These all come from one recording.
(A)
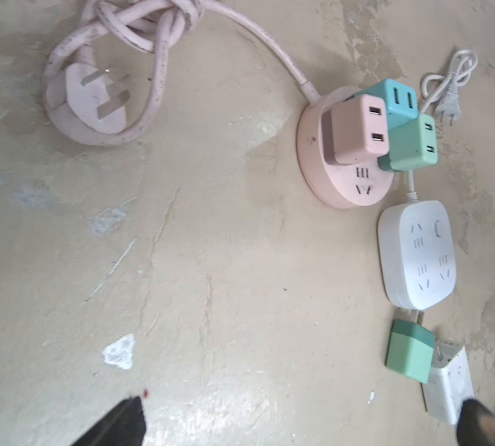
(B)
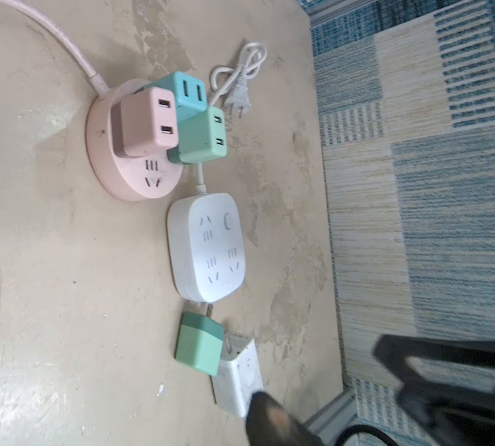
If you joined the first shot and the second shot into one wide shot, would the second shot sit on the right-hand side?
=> yes
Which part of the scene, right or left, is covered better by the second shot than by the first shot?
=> right
